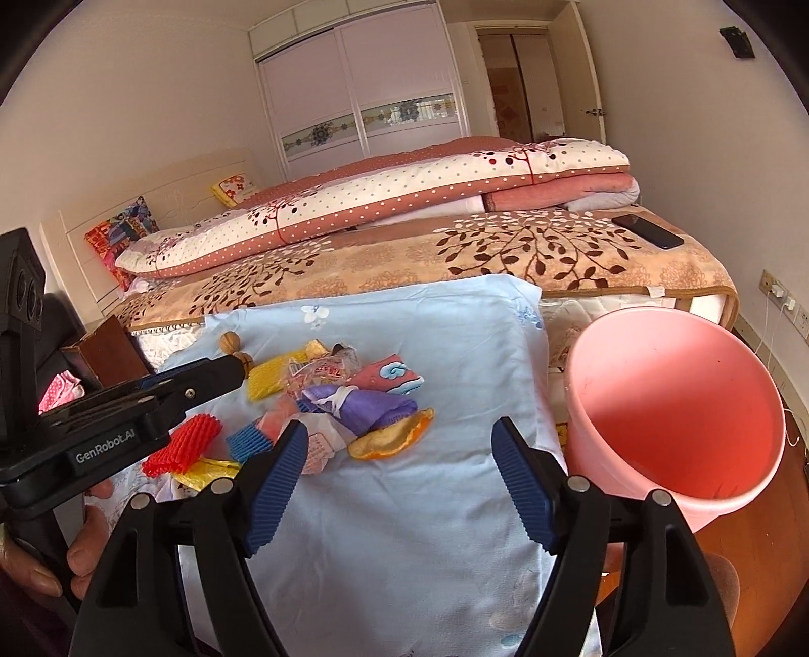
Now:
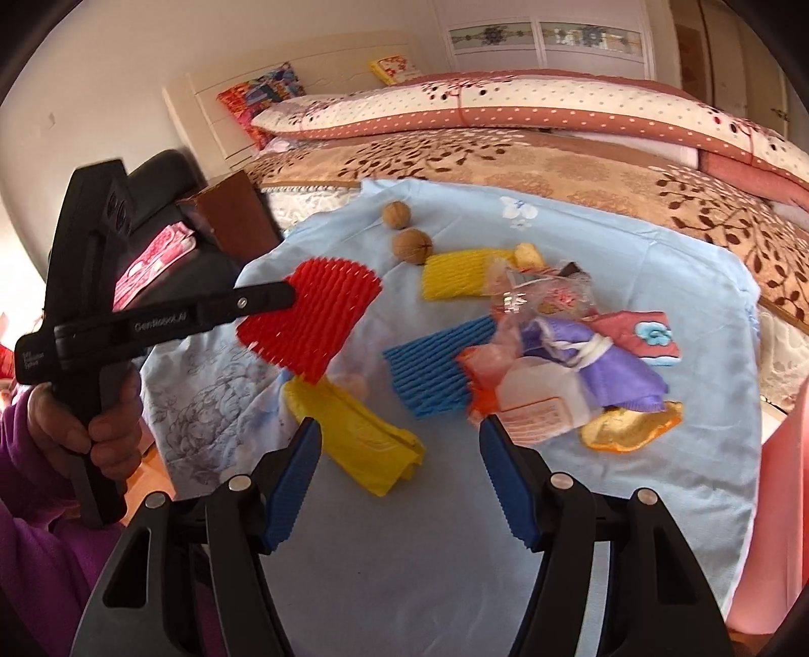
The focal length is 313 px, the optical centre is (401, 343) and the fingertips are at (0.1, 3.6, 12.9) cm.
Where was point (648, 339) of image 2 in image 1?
[390, 376]
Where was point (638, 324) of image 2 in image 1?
[381, 368]
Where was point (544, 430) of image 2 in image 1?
[317, 457]
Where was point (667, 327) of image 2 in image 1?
[402, 362]
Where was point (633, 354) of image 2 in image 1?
[380, 390]
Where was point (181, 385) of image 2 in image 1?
[107, 500]
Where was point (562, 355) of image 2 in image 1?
[323, 407]
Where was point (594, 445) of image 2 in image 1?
[361, 456]
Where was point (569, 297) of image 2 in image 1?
[336, 369]
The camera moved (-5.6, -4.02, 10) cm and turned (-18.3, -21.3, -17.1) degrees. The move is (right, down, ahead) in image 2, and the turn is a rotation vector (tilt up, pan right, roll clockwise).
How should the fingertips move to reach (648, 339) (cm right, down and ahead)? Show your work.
Match in image 1: (390, 376)
Lens distortion: too large to triangulate
Depth: about 13.9 cm
Right of the camera: about 14.3 cm
Down from the camera: about -0.2 cm
From the fingertips = (right, down, depth) - fingertips = (14.3, -0.2, 13.9) - (0.1, 3.6, 12.9) = (14.2, -3.8, 1.0) cm
Between the fingers? no
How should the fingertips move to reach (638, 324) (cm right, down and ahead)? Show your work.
Match in image 1: (381, 368)
Lens distortion: too large to triangulate
Depth: about 14.6 cm
Right of the camera: about 14.1 cm
Down from the camera: about -1.2 cm
From the fingertips = (right, down, depth) - fingertips = (14.1, -1.2, 14.6) - (0.1, 3.6, 12.9) = (14.0, -4.8, 1.7) cm
Between the fingers? no
